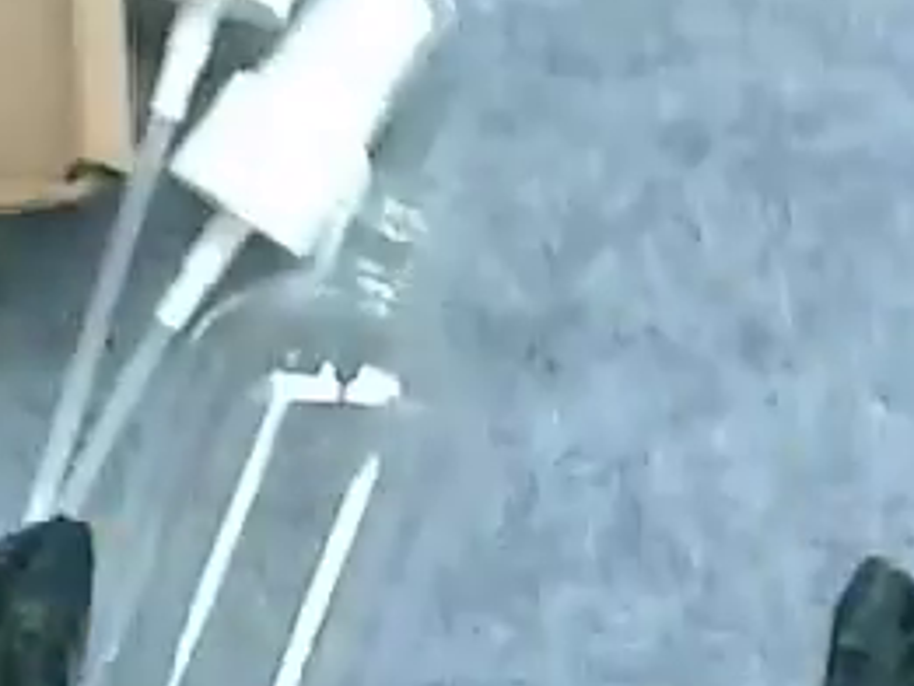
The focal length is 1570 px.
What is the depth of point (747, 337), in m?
0.222
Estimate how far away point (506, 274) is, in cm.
22.3
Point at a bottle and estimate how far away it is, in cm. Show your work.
Pixel: (278, 488)
Endpoints: (116, 585), (385, 672)
Span in the image = √((385 − 116)² + (672 − 585)²) = 283 px
Real span ≈ 4.0 cm
Depth = focal length × real span / span in the image = 1570 × 4.0 / 283 = 22.2 cm
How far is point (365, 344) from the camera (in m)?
0.223
